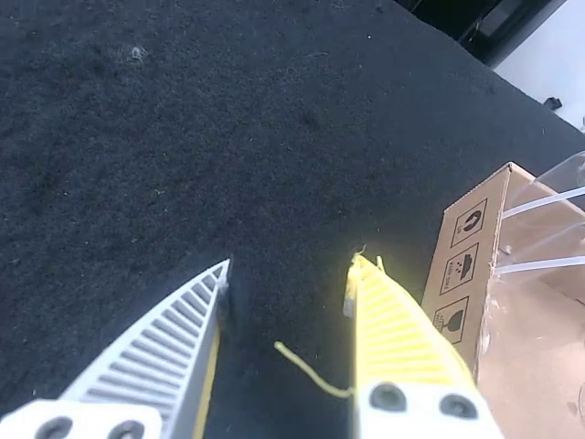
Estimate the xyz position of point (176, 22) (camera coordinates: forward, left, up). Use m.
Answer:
(0.241, 0.060, 0.110)

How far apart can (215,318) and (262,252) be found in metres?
0.078

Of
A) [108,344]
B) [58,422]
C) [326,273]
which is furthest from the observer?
[326,273]

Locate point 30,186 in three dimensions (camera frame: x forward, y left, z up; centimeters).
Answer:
(16.9, 10.2, 1.1)

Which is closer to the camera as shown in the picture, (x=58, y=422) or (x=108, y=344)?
(x=58, y=422)

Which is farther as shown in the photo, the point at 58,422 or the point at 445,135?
the point at 445,135

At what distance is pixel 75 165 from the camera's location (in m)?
0.180

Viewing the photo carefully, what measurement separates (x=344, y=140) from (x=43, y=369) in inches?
7.24

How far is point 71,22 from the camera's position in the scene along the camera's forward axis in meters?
0.214

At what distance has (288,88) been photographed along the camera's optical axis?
24.9 centimetres

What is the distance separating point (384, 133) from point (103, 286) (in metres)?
0.184

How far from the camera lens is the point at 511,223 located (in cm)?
21.0

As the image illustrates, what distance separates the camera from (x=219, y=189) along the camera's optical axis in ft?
0.656

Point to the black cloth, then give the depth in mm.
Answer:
[138,137], 197 mm

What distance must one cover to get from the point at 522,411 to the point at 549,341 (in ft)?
0.154

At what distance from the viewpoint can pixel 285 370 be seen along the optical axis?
0.563 feet

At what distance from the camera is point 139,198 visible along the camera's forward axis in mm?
183

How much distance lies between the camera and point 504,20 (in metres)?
0.973
